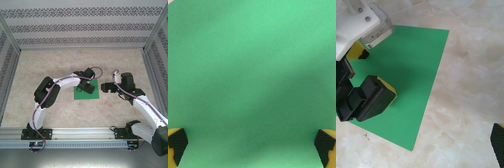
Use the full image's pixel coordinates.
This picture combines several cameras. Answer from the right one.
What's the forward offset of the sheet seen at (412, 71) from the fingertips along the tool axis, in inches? about 6.6 in
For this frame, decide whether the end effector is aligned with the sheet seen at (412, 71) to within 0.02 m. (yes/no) no
